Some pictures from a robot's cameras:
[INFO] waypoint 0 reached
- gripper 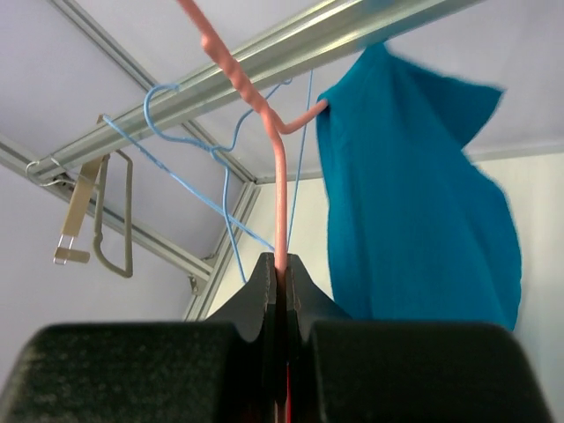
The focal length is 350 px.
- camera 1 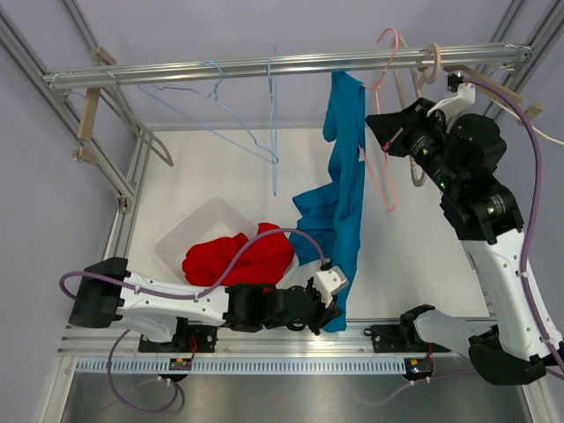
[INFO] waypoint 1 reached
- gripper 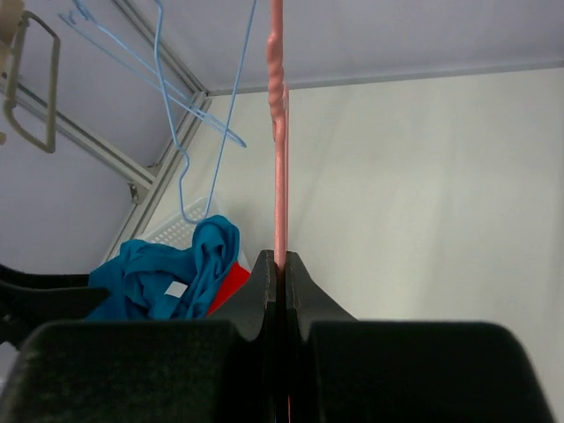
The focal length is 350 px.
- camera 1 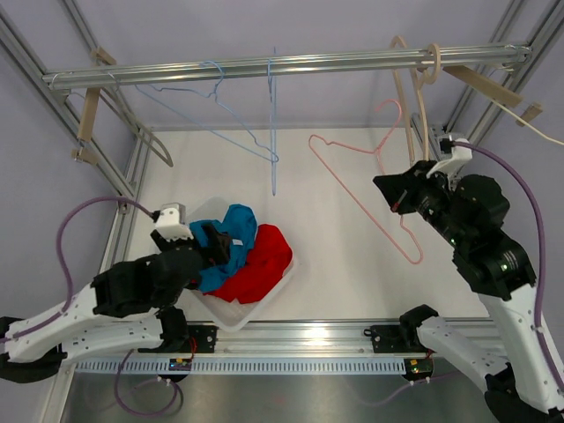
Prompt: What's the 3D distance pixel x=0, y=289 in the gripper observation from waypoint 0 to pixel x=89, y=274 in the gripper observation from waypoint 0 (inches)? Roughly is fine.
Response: 6 in.

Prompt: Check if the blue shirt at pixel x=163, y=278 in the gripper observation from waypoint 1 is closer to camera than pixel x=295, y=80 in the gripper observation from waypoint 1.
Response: Yes.

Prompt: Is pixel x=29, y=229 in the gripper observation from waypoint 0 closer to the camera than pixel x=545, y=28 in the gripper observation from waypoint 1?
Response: No.

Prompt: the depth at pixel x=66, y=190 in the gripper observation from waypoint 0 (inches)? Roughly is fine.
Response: 26 in.

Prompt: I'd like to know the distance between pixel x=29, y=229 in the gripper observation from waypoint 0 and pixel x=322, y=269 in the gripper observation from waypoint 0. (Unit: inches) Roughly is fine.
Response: 23 in.

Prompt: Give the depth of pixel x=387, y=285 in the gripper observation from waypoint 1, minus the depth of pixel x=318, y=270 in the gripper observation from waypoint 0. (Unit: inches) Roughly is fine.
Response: -9 in.

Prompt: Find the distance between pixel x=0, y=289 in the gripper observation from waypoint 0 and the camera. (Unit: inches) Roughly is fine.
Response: 25 in.

